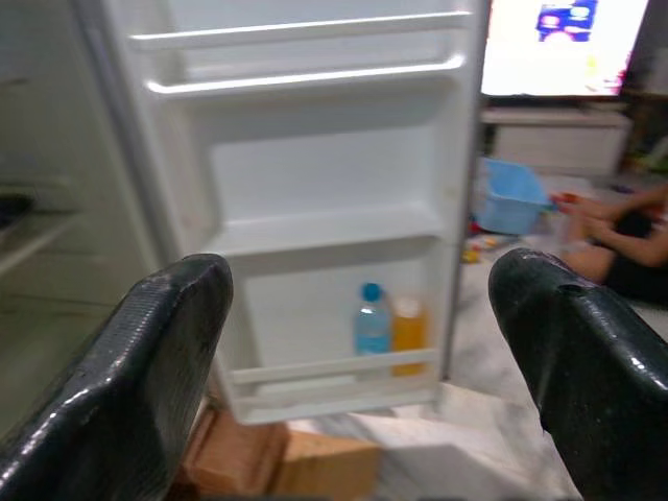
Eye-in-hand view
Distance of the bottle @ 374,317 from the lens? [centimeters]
65.3 centimetres
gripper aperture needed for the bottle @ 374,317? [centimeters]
5.5 centimetres
